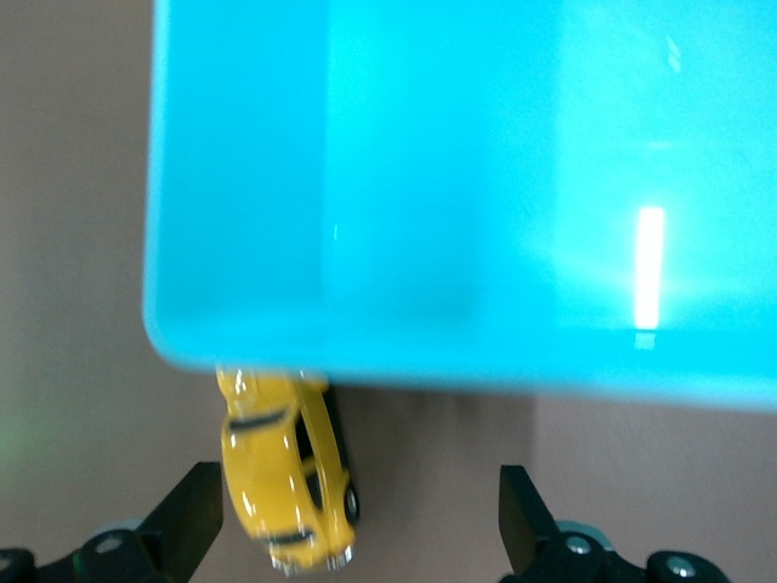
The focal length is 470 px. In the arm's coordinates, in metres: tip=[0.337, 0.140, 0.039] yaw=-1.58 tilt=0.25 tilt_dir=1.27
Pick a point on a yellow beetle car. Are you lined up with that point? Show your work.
Yellow beetle car: at (295, 501)
Spot straight below the gripper: (398, 428)
Offset right in the image: about -0.037 m
Offset up in the image: about -0.023 m
Image right, in the arm's axes = (cos(yaw), sin(yaw)) = (cos(-1.58), sin(-1.58)) = (-0.009, -1.000)
Image up, in the arm's axes = (-sin(yaw), cos(yaw)) = (1.000, -0.009)
Move = offset right * image right + offset up * image up = -0.037 * (-0.009, -1.000) + (-0.023) * (1.000, -0.009) = (-0.023, 0.037) m
New position = tip + move = (0.337, 0.140) + (-0.023, 0.037) = (0.314, 0.177) m
Length of the move = sqrt((-0.023)^2 + 0.037^2) = 0.044 m
Lined up (within 0.02 m)? 0.044 >= 0.02, so no
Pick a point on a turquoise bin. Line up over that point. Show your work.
Turquoise bin: at (483, 194)
Spot straight below the gripper: (398, 428)
Offset right in the image: about 0.041 m
Offset up in the image: about 0.104 m
Image right, in the arm's axes = (cos(yaw), sin(yaw)) = (cos(-1.58), sin(-1.58)) = (-0.009, -1.000)
Image up, in the arm's axes = (-sin(yaw), cos(yaw)) = (1.000, -0.009)
Move = offset right * image right + offset up * image up = 0.041 * (-0.009, -1.000) + 0.104 * (1.000, -0.009) = (0.104, -0.042) m
New position = tip + move = (0.337, 0.140) + (0.104, -0.042) = (0.441, 0.098) m
Length of the move = sqrt(0.104^2 + (-0.042)^2) = 0.112 m
Lined up already (within 0.02 m)? 0.112 >= 0.02, so no
